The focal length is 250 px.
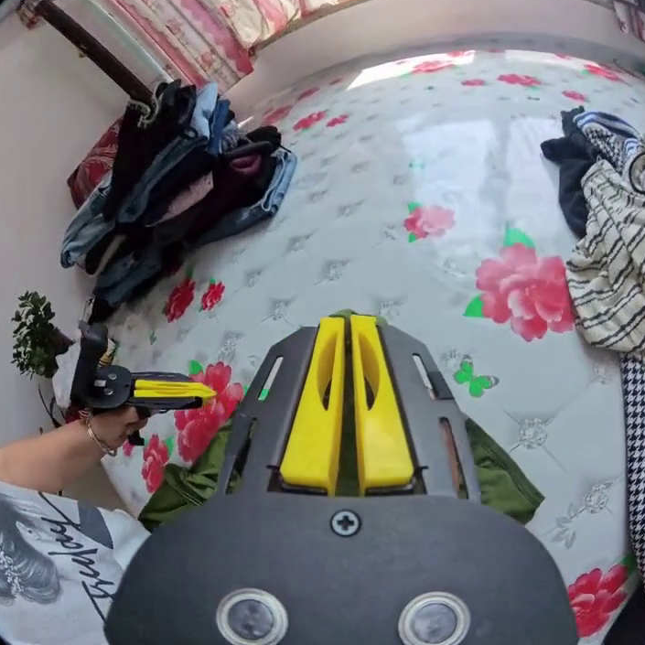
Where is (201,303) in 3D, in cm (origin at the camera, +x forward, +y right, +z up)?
(51.6, -26.1, 4.1)

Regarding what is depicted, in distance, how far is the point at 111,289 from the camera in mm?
653

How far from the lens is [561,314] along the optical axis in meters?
0.203

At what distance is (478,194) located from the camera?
1.016 feet

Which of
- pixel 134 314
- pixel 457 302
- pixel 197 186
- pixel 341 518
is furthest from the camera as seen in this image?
pixel 134 314

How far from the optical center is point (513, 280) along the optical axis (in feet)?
0.800

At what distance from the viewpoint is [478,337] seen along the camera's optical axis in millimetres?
242

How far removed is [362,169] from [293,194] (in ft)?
0.533

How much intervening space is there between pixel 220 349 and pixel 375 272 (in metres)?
0.288

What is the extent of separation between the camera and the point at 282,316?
1.265 feet

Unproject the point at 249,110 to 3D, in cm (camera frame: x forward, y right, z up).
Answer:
(119.9, -45.9, 127.8)

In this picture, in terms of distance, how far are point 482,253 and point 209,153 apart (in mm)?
510

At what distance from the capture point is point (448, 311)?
27.0cm

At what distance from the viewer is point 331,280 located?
0.368 m

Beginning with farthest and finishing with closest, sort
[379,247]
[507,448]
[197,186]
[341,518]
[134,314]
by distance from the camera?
1. [134,314]
2. [197,186]
3. [379,247]
4. [507,448]
5. [341,518]

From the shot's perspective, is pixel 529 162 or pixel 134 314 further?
pixel 134 314

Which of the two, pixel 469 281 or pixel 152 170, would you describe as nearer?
pixel 469 281

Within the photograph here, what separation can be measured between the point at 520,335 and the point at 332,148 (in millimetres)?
574

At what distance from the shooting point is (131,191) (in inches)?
17.01

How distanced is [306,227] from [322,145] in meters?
0.316

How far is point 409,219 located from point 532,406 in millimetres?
295

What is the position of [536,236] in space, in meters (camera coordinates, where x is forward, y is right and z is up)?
(0.246, 0.273, 0.112)
